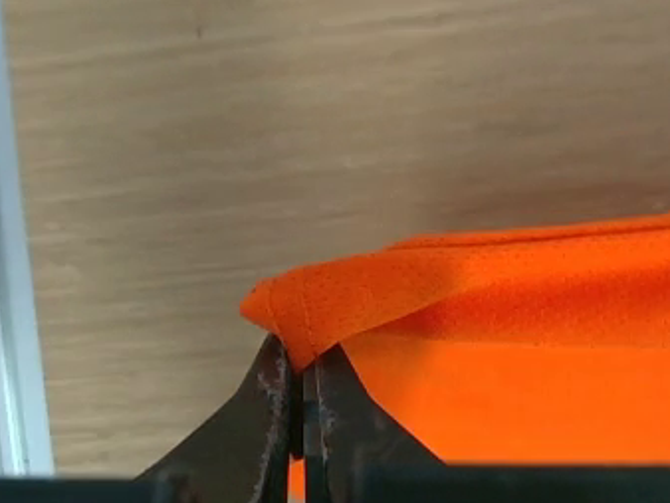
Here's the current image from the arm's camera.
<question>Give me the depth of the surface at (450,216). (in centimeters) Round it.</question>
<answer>41 centimeters</answer>
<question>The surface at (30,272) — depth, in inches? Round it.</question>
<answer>17 inches</answer>
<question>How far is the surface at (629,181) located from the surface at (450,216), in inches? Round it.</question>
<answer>4 inches</answer>
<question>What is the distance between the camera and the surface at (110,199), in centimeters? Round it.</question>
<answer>42 centimeters</answer>
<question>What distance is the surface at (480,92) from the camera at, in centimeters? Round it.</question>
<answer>40 centimeters</answer>
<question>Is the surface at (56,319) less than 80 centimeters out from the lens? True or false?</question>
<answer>true</answer>
